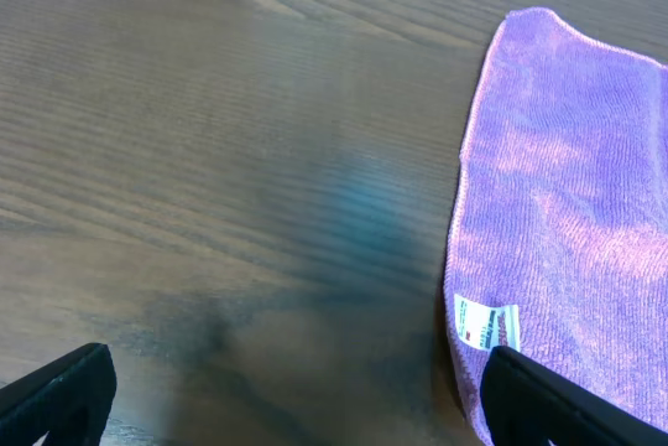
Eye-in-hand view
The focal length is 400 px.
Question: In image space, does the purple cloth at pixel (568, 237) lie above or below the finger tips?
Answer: The purple cloth at pixel (568, 237) appears above the finger tips in the picture.

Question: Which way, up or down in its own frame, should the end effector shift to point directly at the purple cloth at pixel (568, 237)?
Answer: Shift down.

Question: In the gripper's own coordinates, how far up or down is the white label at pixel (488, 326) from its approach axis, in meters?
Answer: It's 0.051 m down.

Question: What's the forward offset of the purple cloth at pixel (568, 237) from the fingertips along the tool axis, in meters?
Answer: Still 0.120 m.

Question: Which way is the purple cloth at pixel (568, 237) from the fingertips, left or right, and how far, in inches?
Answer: About 5.8 in to the right.

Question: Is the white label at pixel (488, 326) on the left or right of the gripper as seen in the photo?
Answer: I'd say right.

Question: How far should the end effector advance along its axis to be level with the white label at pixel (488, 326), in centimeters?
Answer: 7.4 cm ahead.

